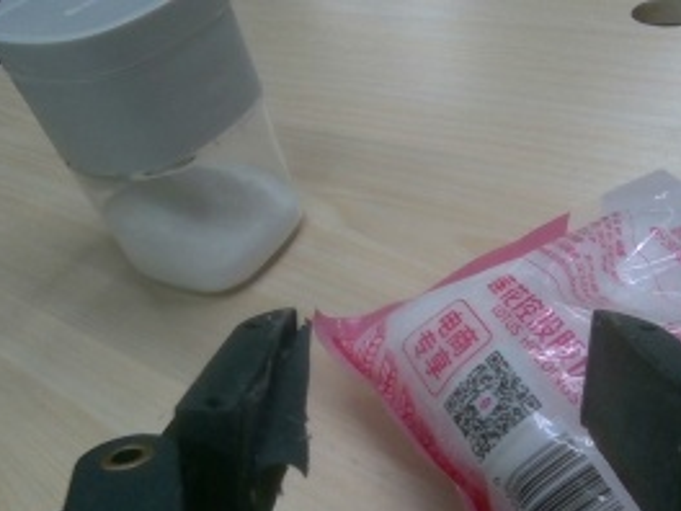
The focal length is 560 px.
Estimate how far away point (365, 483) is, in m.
0.180
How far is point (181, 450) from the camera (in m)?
0.065
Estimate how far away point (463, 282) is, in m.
0.177
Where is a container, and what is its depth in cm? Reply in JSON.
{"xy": [168, 143], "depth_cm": 19.8}
